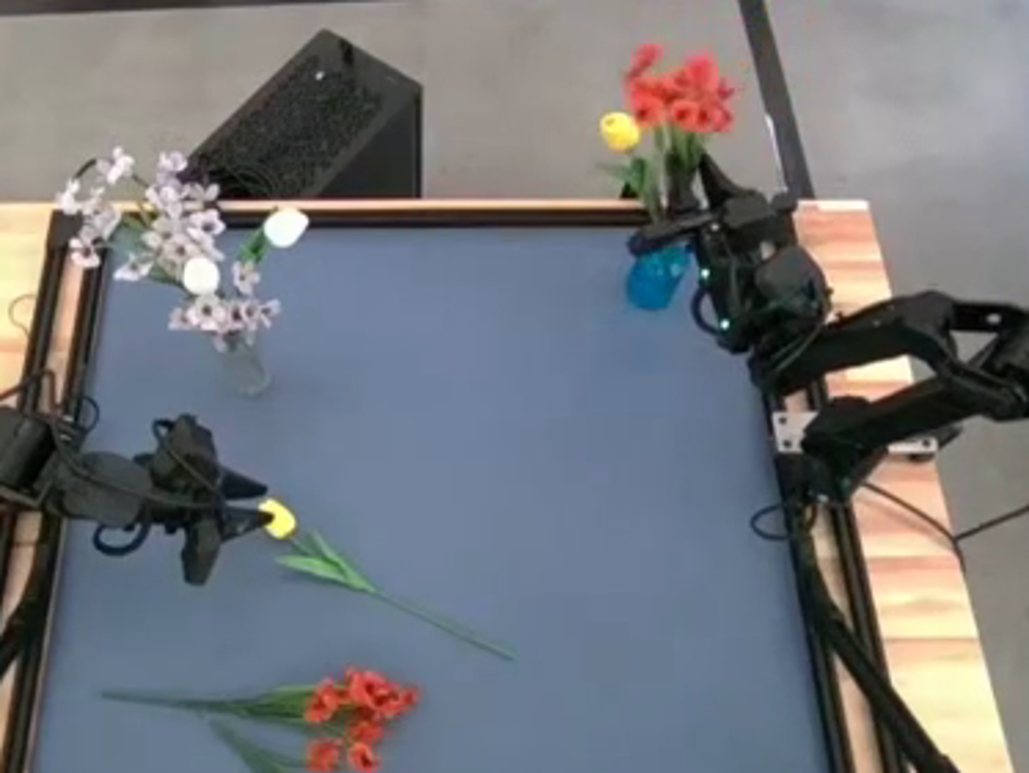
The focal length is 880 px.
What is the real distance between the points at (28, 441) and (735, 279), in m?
0.705
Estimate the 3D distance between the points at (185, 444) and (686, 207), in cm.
55.9
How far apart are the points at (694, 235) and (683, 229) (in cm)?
1.3
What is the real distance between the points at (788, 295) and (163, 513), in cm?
62.6
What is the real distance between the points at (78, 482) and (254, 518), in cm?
20.1
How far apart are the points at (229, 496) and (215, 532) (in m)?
0.111
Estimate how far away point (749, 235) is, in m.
0.879
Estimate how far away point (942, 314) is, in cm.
72.9
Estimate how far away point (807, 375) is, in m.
0.874
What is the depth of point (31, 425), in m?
0.787
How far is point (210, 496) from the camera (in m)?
0.914
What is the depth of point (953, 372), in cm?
69.8
